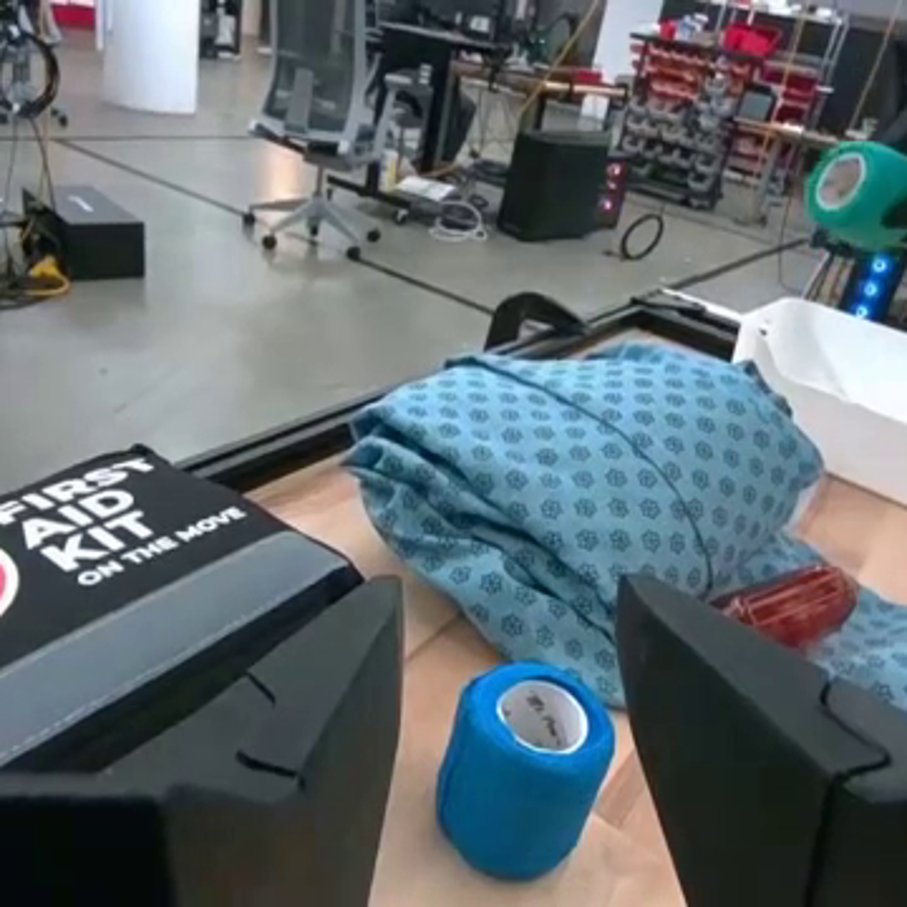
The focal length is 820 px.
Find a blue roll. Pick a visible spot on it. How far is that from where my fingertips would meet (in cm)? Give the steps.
Where the fingertips would meet: at (518, 604), depth ≈ 11.0 cm
Blue roll: at (527, 754), depth ≈ 23.5 cm
Forward = object depth − fingertip depth = 23.5 − 11.0 = 12.5 cm
Right of the fingertips ≈ 1.4 cm
Down from the fingertips ≈ 6.5 cm
Distance = √(forward² + right² + down²) = √(12.5² + 1.4² + 6.5²) = 14.2 cm
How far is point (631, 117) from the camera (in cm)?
582.4
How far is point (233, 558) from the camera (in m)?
0.27
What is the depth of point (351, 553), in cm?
39.3
